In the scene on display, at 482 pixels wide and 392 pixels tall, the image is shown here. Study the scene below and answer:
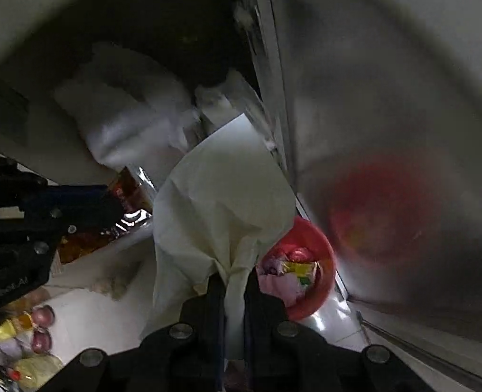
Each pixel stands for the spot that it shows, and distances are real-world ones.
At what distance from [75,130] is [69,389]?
1.730 ft

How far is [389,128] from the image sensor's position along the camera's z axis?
0.483ft

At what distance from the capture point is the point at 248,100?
518mm

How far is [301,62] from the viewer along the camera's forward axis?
0.226 meters

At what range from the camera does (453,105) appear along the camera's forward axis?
81 millimetres

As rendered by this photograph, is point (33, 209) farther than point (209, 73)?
No

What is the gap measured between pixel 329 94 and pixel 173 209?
0.160 metres

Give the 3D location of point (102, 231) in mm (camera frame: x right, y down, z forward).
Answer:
(-79, 20, 152)

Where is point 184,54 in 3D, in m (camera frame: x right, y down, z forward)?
(-0.098, -0.253, 0.466)

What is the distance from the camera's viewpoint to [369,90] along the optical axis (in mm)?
145

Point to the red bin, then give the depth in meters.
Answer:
[317,239], 0.570 meters

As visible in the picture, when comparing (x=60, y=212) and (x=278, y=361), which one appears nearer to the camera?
(x=278, y=361)

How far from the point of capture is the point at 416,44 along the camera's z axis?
81 mm

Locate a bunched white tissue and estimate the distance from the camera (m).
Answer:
[219,207], 0.116 m

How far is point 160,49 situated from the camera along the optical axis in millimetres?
441

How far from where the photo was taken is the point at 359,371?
0.063 m

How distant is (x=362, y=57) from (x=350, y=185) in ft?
0.573

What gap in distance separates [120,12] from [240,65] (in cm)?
24.2

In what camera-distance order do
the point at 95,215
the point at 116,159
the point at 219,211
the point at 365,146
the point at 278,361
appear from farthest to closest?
the point at 116,159 → the point at 365,146 → the point at 95,215 → the point at 219,211 → the point at 278,361
